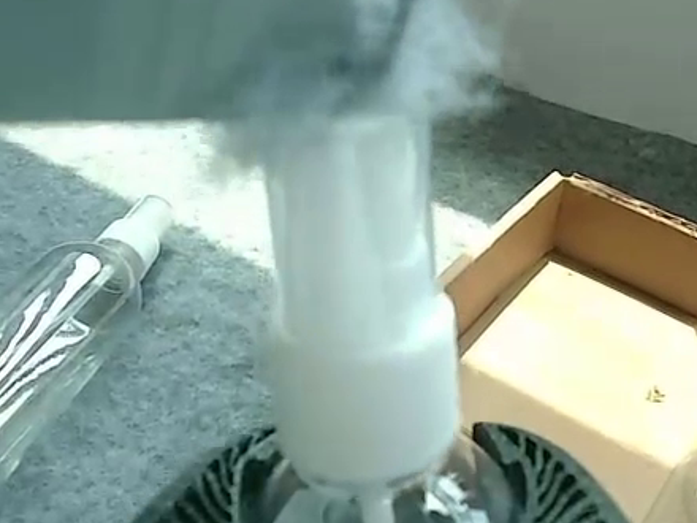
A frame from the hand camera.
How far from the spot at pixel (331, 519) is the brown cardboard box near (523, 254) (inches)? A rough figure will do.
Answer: 9
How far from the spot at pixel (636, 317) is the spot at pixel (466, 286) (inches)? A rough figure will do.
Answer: 4
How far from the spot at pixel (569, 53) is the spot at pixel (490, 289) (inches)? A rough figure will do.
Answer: 9
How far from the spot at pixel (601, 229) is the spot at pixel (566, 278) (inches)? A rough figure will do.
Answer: 1
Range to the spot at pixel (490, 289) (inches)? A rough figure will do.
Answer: 12
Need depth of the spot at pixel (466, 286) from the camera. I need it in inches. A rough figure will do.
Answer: 11
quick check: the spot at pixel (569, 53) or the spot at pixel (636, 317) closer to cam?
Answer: spot at pixel (636, 317)
